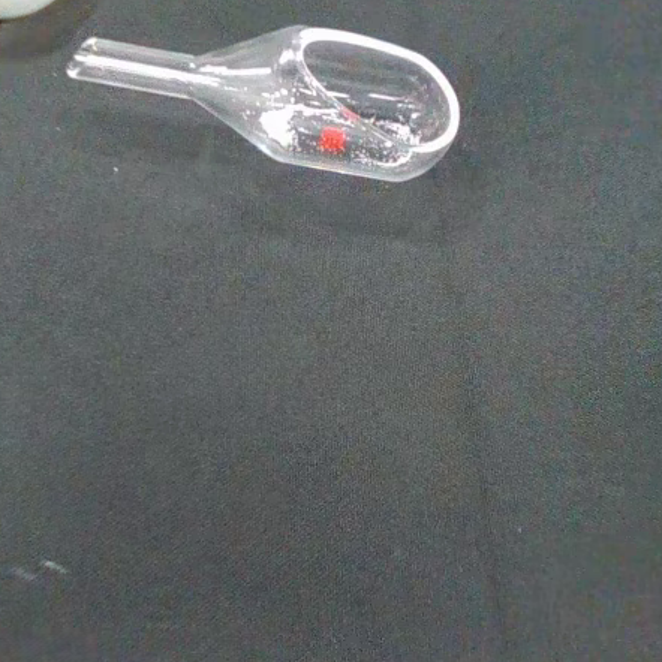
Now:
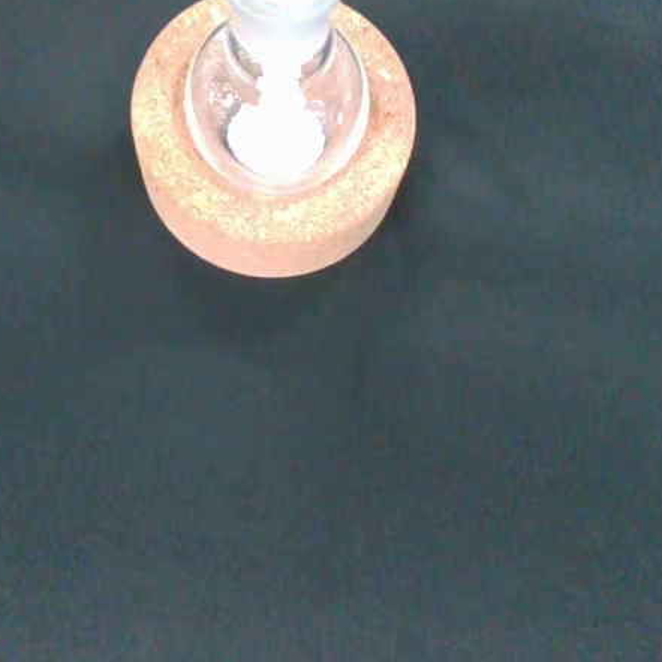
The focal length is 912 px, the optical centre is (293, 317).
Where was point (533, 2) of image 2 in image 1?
out of view
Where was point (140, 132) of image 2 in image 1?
out of view
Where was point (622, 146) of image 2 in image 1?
out of view
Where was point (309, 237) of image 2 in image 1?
out of view
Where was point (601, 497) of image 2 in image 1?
out of view
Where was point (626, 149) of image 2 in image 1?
out of view
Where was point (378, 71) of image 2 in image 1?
out of view
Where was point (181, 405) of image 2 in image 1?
out of view
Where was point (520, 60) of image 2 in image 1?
out of view
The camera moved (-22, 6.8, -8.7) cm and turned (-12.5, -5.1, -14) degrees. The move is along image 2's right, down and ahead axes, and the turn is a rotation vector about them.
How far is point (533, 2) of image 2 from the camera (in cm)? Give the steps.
In image 1: out of view, so can't triangulate
Depth ≈ 30.3 cm
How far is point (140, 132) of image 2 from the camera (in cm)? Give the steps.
In image 1: out of view, so can't triangulate
Depth ≈ 25.0 cm
